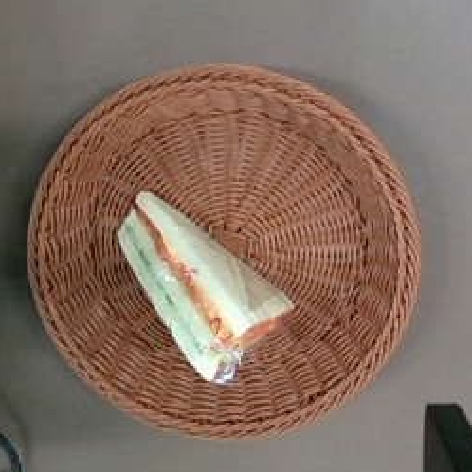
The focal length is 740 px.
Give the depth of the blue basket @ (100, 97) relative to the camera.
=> not in view
Where in the image do you see a sandwich, and how far from the camera (in cm)?
=> (198, 287), 51.3 centimeters
Point to the basket, then give the depth in cm.
=> (328, 139), 55.4 centimeters
